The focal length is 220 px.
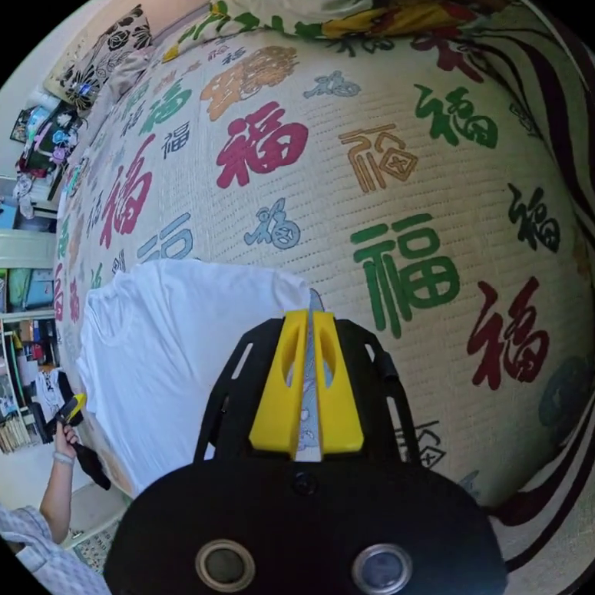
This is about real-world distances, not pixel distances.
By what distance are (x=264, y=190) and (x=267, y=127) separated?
0.089 metres

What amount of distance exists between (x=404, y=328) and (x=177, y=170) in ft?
1.127

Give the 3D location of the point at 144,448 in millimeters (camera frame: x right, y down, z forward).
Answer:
(-308, 286, 296)

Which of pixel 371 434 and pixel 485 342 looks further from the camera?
pixel 485 342

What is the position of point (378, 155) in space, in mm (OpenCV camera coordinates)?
(76, -140, 178)

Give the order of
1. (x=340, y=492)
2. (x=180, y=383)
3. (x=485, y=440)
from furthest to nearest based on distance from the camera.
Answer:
(x=180, y=383), (x=485, y=440), (x=340, y=492)

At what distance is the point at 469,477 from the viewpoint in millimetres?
139

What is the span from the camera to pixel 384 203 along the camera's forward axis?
0.580 ft

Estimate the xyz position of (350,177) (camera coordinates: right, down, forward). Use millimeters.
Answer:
(49, -114, 185)

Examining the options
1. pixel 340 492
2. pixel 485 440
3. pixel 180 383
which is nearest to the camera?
pixel 340 492

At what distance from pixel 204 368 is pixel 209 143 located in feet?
0.947

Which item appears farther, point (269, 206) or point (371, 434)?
point (269, 206)

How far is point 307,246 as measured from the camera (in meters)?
0.196

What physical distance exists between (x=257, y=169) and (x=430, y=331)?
236 mm

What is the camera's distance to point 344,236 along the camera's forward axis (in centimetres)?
18.7

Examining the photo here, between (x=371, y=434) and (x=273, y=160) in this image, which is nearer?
(x=371, y=434)

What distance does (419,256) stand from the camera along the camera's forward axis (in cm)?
16.9

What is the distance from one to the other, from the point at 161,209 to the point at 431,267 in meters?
0.334

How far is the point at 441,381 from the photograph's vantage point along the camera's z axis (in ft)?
0.525

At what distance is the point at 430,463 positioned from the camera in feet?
0.512

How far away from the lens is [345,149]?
18.7 cm

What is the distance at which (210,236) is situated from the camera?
0.229 m
